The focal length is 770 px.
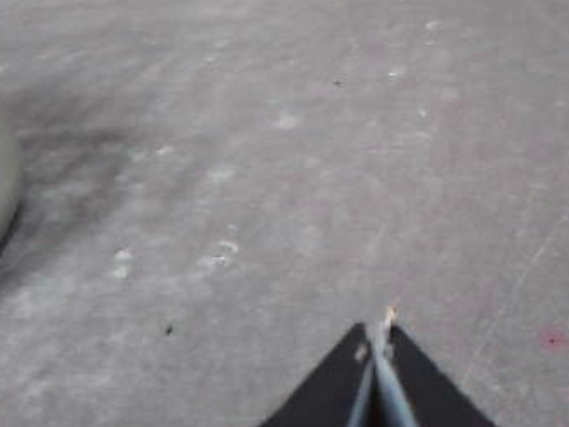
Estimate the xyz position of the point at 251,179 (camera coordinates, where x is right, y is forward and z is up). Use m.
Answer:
(-0.018, 0.427, 0.019)

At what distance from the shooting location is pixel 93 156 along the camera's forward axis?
487 millimetres

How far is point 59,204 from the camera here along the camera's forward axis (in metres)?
0.44

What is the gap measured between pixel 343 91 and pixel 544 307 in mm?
239

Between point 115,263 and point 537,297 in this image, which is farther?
point 115,263

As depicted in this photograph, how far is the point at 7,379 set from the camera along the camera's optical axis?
33.2cm

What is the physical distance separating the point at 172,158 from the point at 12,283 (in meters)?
0.12

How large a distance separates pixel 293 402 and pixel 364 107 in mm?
389

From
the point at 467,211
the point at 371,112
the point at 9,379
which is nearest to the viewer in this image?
the point at 9,379

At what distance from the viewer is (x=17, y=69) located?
25.07 inches

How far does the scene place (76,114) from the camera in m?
0.55

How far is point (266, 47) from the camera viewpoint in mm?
588

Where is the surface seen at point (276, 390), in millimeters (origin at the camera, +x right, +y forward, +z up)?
(-3, 294, -66)

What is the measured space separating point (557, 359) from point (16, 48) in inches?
21.66

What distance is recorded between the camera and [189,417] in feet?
0.96

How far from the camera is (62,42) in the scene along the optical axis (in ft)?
2.21

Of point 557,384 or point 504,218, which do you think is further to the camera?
point 504,218

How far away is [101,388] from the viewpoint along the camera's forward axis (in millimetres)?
315

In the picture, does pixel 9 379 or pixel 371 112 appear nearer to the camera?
pixel 9 379

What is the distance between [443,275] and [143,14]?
18.43 inches

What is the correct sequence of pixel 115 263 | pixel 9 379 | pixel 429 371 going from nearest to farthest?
pixel 429 371
pixel 9 379
pixel 115 263

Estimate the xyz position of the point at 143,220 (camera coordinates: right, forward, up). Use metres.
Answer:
(-0.073, 0.414, -0.003)

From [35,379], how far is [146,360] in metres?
0.04
